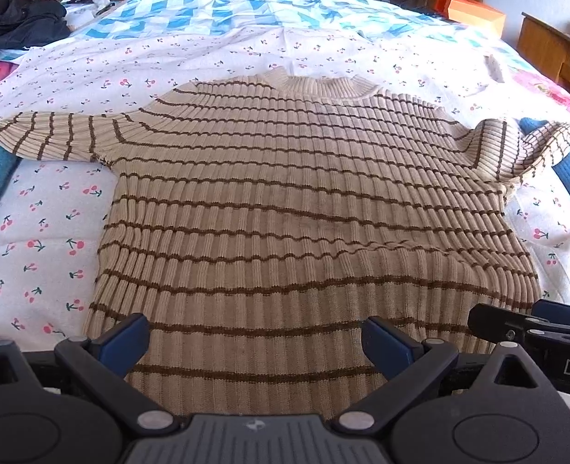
Point to the white cherry-print cover, then give the depth in centimetres. Answer "none" if you can't see it.
=> (36, 232), 23 centimetres
Is the surface at (478, 149) nearer to the camera than the surface at (27, 320), or the other way round? Use a full sentence.
=> From the camera's viewpoint, the closer of the surface at (27, 320) and the surface at (478, 149) is the surface at (27, 320).
How much distance separates the camera from the surface at (273, 126)? I need it in centimetres. Round it. Use a full sentence.
=> The surface at (273, 126) has a depth from the camera of 35 centimetres.
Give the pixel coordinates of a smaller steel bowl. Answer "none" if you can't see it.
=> none
